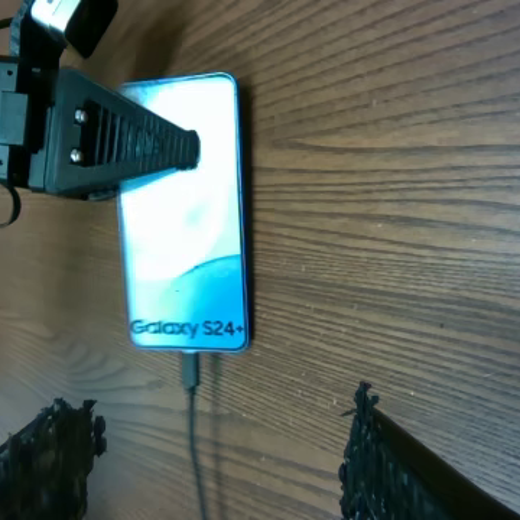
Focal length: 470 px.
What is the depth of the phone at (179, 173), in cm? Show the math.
Real size ≈ 15.7 cm
Endpoints: (176, 79), (187, 350)
Apparent size = sqrt((187 - 176)^2 + (350 - 79)^2) = 271 px
Depth = focal length * real size / apparent size = 470 * 15.7 / 271 = 27.2 cm
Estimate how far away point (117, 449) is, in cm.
39.6
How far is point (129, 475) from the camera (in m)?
0.384
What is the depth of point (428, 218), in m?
0.200
